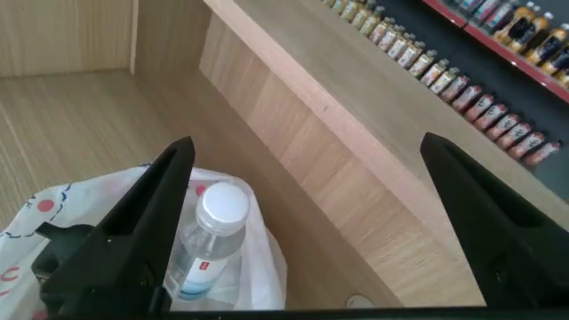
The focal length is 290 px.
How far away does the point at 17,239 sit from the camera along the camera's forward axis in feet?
0.80

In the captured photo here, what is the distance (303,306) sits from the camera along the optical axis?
0.36 m

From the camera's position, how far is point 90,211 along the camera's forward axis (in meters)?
0.26
